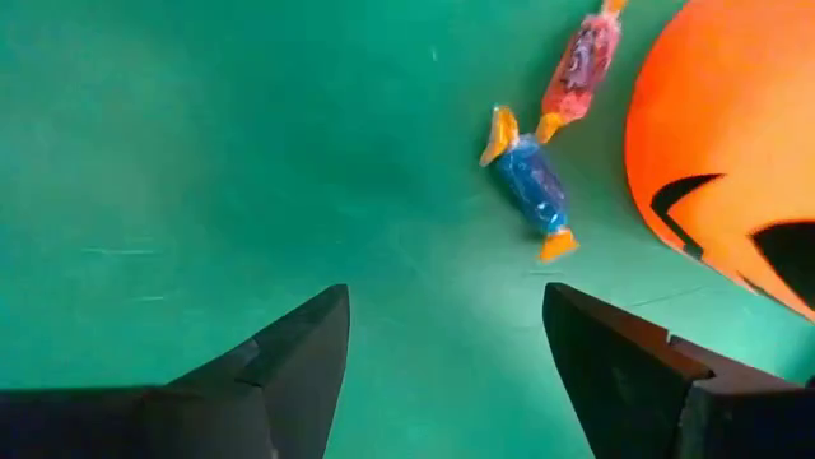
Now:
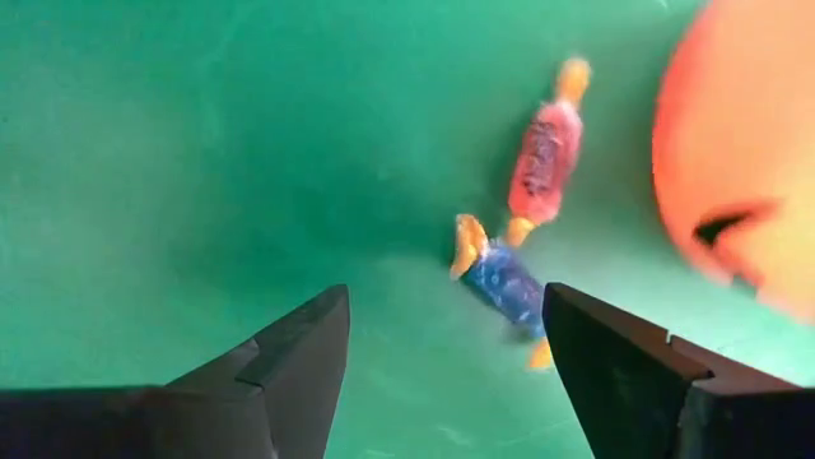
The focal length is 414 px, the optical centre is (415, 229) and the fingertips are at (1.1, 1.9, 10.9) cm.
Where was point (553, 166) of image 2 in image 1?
[589, 67]
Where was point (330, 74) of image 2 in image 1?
out of view
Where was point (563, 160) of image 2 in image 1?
[600, 61]
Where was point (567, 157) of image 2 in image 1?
[603, 59]
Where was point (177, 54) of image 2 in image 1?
out of view
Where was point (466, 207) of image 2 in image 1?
[504, 99]
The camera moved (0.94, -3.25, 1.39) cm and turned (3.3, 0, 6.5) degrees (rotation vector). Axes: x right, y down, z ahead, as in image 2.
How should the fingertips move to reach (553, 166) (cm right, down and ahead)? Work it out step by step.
Match in image 1: (589, 67)
Lens distortion: small
With the camera's turn undone = (589, 67) rotated by (-3.3, 0, -6.5) degrees = (568, 76)
Shift in y = 76 - 166 = -90 px
Pixels from centre = 76 - 229 = -153 px
Depth = (focal length * move down - pixels from centre * move ahead) / shift = (414 * (-3.25) - (-153) * 1.39) / (-90) = (-1345.5 - (-212.67)) / (-90) = -1132.83 / (-90) = 12.6 cm
Right of the camera = (x - centre x) * depth / focal length = (553 - 415) * 12.6 / 414 = 4.2 cm
Down from the camera = (y - centre y) * depth / focal length = (166 - 229) * 12.6 / 414 = -1.9 cm
From the fingertips = (right, down, depth) - fingertips = (4.2, -1.9, 12.6) - (1.1, 1.9, 10.9) = (3.1, -3.8, 1.7) cm
Between the fingers? no
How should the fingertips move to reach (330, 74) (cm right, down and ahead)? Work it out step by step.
Match in image 1: out of view, so can't triangulate
Estimated depth: about 11.4 cm
Right of the camera = (x - centre x) * depth / focal length = (330 - 415) * 11.4 / 414 = -2.3 cm
Down from the camera = (y - centre y) * depth / focal length = (74 - 229) * 11.4 / 414 = -4.3 cm
From the fingertips = (right, down, depth) - fingertips = (-2.3, -4.3, 11.4) - (1.1, 1.9, 10.9) = (-3.4, -6.2, 0.5) cm
Between the fingers? no
